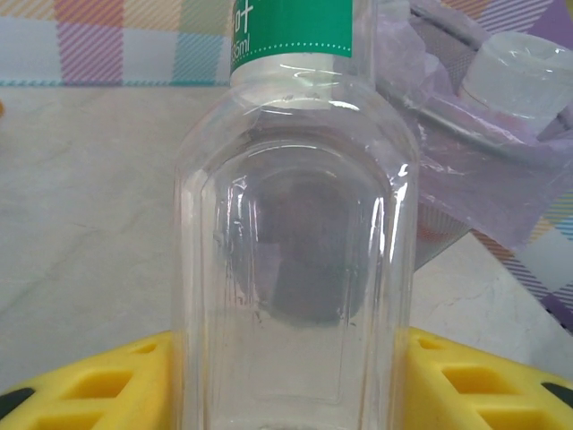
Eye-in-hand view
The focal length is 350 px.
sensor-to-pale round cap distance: 18 cm
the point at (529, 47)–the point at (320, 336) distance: 21 cm
